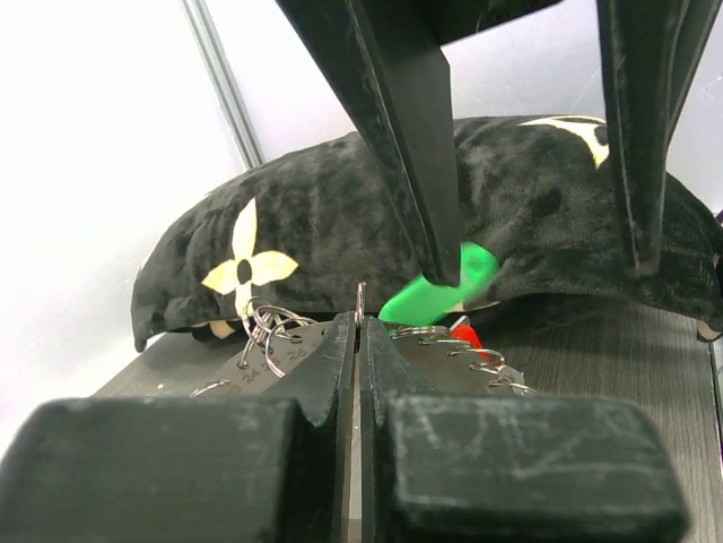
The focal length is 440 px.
### What is the Euclidean distance between the surface at [111, 222] and the surface at [372, 233] in millimeters? Tell me briefly.
Around 449 mm.

### What is the Euclidean distance between the surface at [682, 209] and the surface at [575, 127] in millimeters? Tell me briefly.
Around 117 mm.

### What is the Euclidean distance between the surface at [529, 328] and the surface at [531, 477] in millimeters? Tell me briefly.
Around 430 mm.

### Is it the surface at [372, 233] or the surface at [83, 234] that's farther from the camera? Tell me briefly.
The surface at [83, 234].

